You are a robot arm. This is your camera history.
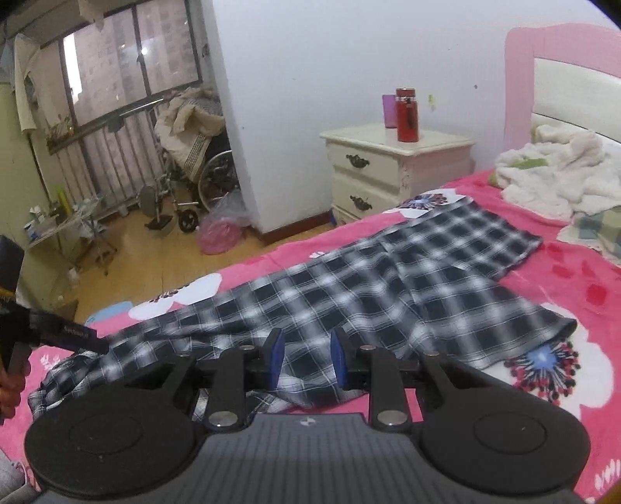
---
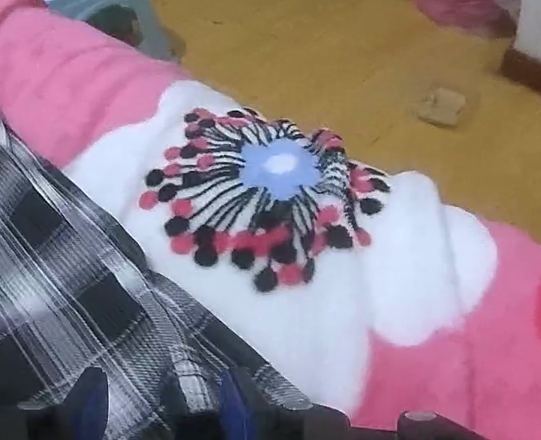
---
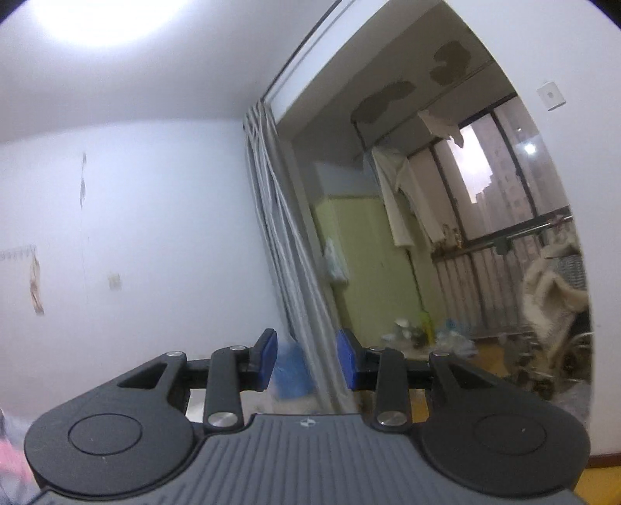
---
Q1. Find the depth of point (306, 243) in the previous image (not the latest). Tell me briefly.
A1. Looks like 0.21 m.

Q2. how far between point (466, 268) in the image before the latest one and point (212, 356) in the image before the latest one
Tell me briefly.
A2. Estimated: 0.10 m.

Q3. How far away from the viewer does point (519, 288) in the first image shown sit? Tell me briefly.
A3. I'd say 0.37 m.

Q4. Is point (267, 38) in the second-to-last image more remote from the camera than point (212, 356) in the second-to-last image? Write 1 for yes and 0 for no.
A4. 1

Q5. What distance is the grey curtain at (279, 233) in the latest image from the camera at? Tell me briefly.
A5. Estimated at 1.89 m.

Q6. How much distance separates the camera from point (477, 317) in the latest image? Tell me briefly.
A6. It's 2.62 m away.

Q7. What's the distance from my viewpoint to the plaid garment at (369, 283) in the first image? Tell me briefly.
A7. About 0.41 m from the camera.

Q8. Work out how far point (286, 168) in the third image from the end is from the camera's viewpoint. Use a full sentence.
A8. Point (286, 168) in the third image from the end sits about 1.37 m away.

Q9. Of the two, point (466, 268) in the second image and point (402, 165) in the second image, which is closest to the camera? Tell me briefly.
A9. The nearer one is point (466, 268) in the second image.

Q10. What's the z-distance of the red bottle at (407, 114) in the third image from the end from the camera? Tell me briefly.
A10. Close to 0.82 m.

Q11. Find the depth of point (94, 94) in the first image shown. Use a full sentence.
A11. Point (94, 94) in the first image shown sits about 1.78 m away.

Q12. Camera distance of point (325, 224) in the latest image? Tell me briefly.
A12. Its depth is about 2.16 m.

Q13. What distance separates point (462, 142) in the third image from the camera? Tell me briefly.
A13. Around 1.99 m.

